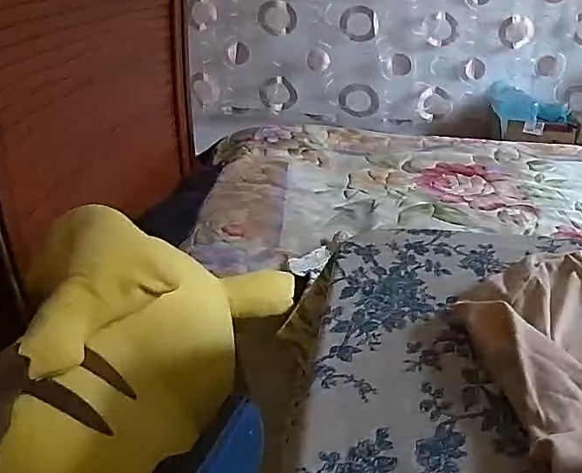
(1) What's the depth to the floral bedspread located at (405, 469)? Round it. Say it as you would aloud.
Solution: Twenty-two centimetres
(2) Between the spot at (2, 123) and the spot at (424, 174), how much farther out is the latter? Round it. Say it as you would aloud.
Solution: Sixty-two centimetres
(3) What's the 3D distance the spot at (564, 413) to the floral bedspread located at (405, 469)? Round it. Say it as you would aloud.
Solution: Eight centimetres
(4) The spot at (564, 413) nearer to the lens than the spot at (545, 84)? (yes/no)
Solution: Yes
(5) What is the depth value of the spot at (197, 105)? Round it. Say it as you would aloud.
Solution: Two hundred eighteen centimetres
(6) Please tell me the depth of the spot at (88, 434) as seen from the camera. Round it. Say it as you would aloud.
Solution: Thirty-eight centimetres
(7) Can you measure the spot at (197, 105) to the spot at (545, 84)? Round it. Say it as you would aloud.
Solution: One hundred forty-two centimetres
(8) How far is the spot at (506, 303) from where the picture was taken? Round it. Say it as you would aloud.
Solution: Thirty-two centimetres
